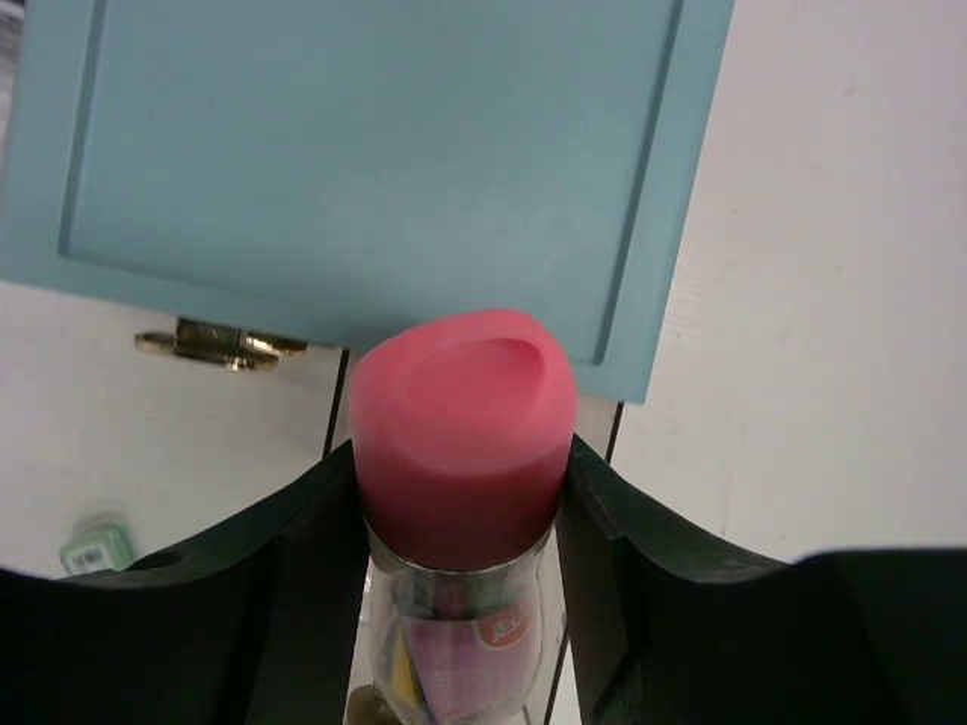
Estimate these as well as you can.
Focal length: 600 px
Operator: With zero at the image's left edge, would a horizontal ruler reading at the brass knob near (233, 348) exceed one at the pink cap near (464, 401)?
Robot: no
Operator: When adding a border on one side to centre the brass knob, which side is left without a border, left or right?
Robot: right
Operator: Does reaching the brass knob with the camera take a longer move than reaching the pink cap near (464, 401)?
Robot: yes
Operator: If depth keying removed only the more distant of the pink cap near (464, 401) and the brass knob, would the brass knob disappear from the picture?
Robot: yes
